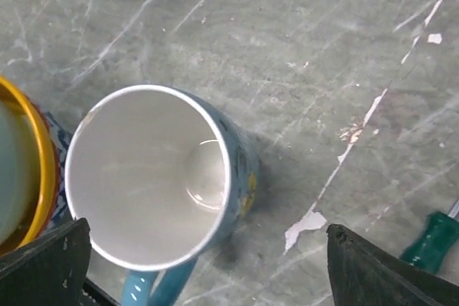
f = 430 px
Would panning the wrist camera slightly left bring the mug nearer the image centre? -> Yes
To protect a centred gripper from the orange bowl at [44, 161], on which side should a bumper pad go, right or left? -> Left
